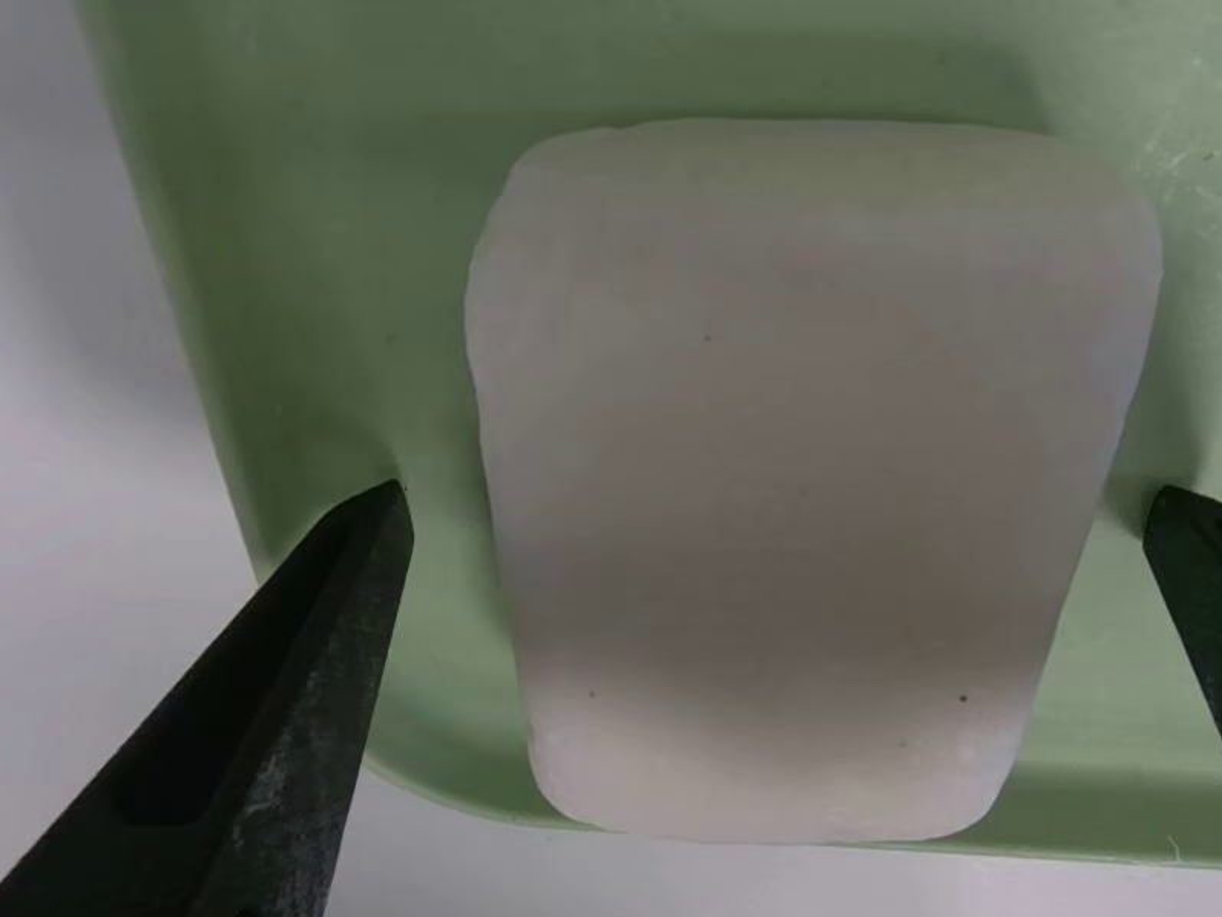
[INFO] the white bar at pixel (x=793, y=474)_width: 0.058 m
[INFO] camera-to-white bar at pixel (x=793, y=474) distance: 0.092 m
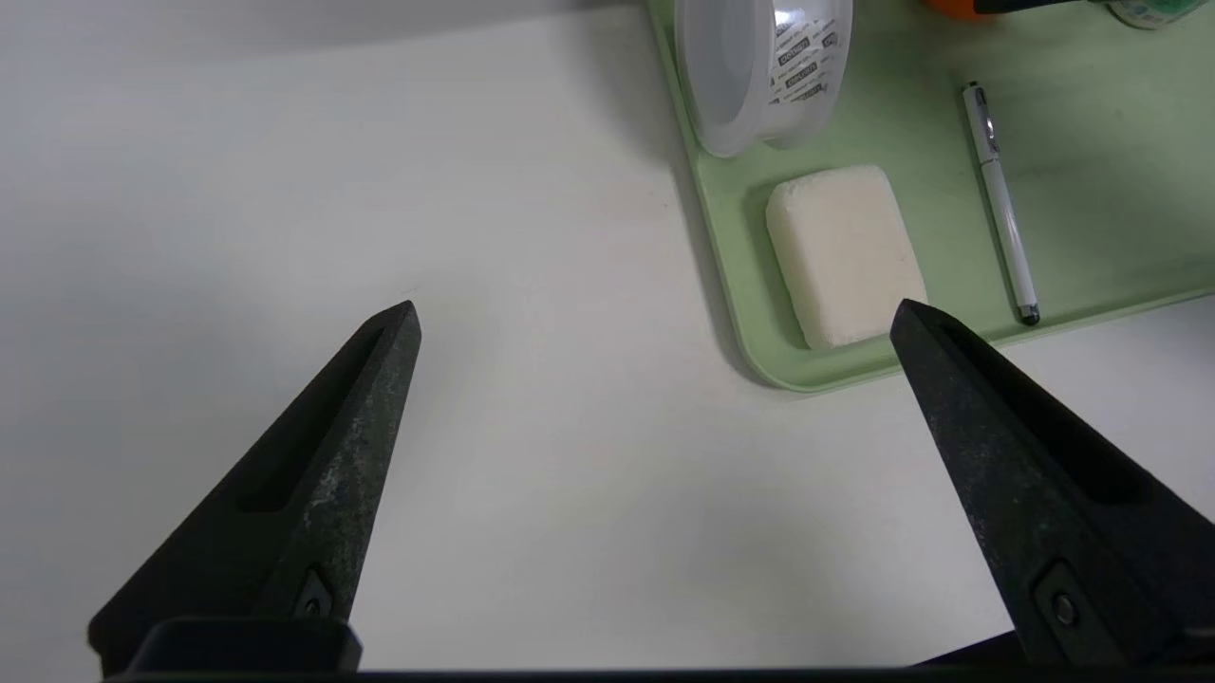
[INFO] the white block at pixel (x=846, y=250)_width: 0.064 m
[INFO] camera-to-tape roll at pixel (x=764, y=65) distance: 0.238 m
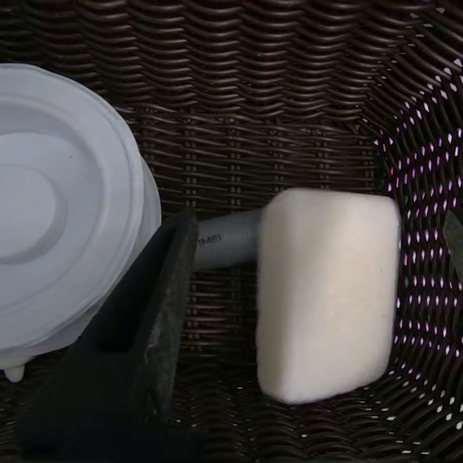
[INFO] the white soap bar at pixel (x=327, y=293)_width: 0.061 m
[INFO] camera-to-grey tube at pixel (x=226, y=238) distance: 0.197 m
